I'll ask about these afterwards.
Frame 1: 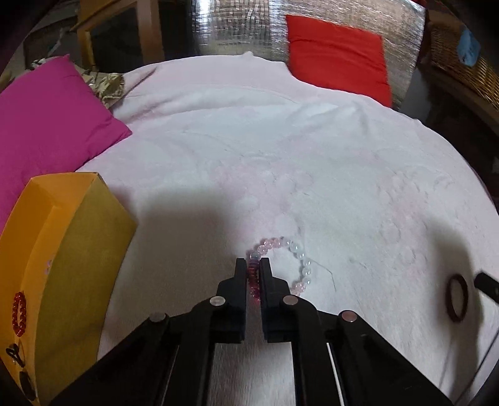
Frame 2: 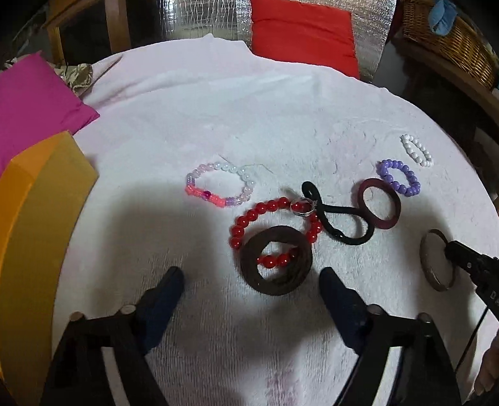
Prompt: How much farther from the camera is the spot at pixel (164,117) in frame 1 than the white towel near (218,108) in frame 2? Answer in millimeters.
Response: 70 millimetres

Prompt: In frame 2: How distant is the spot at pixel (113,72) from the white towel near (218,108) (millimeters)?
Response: 341 millimetres

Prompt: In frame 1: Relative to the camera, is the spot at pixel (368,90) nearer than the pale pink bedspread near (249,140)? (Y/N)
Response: N

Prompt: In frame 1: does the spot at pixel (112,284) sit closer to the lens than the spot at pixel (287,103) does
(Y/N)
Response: Y

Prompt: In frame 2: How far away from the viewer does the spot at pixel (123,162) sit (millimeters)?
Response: 175 millimetres

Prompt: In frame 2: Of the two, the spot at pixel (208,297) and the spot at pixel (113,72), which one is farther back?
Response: The spot at pixel (113,72)

